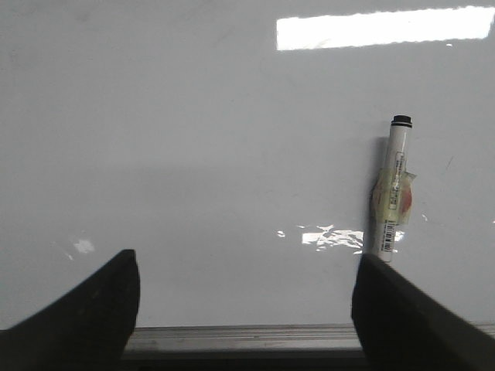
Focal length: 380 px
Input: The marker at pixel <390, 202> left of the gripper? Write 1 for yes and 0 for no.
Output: 0
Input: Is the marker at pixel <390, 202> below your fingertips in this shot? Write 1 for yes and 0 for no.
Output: 0.
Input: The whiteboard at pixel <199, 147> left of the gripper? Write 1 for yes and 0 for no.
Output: 1
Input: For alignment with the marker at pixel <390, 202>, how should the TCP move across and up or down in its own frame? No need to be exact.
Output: Right by 11 centimeters, then down by 5 centimeters.
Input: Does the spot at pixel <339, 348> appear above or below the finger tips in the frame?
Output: Below.
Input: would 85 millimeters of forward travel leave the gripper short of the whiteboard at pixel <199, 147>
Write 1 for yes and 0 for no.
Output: 1
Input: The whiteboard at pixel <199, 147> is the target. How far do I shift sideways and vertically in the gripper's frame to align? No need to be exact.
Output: Left by 4 centimeters, then down by 2 centimeters.
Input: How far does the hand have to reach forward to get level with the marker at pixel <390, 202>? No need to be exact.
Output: Approx. 16 centimeters.
